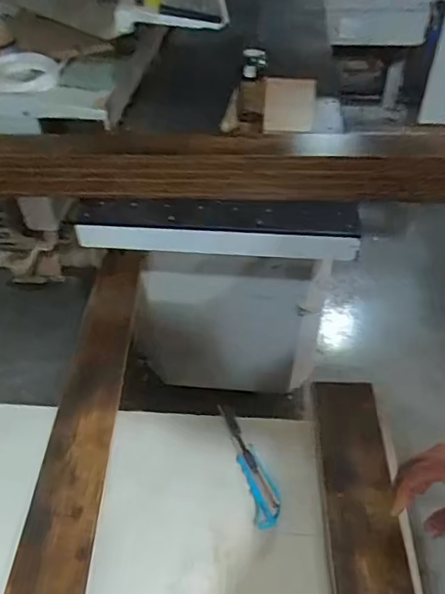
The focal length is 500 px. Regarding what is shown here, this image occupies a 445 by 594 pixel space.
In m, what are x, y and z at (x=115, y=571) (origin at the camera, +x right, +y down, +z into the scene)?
(-0.142, 0.364, 0.665)

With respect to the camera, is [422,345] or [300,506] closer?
[300,506]

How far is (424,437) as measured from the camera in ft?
6.26

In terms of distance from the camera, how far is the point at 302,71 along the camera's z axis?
182.0 cm

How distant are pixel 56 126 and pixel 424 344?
1.66 metres

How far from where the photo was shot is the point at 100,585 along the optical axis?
2.137 feet

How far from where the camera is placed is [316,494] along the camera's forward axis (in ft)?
2.45

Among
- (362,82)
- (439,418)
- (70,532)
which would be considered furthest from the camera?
(362,82)

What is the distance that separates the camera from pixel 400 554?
662 mm

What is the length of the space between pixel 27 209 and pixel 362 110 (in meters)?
1.81

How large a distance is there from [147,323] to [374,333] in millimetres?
1038

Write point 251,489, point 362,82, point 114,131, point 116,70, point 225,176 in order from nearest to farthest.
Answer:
point 251,489
point 225,176
point 114,131
point 116,70
point 362,82

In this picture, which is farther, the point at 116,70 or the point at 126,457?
the point at 116,70

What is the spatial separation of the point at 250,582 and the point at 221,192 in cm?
72.9

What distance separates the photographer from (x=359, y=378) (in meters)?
1.95

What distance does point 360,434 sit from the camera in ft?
2.67

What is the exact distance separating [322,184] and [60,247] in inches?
38.56

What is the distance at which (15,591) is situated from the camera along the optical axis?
0.62m

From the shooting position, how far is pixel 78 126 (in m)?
1.18

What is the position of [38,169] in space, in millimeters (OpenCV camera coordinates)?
(-406, -282, 1086)

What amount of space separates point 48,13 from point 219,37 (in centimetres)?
44.8

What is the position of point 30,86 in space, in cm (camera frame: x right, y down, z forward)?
(-43.8, -47.9, 111.8)
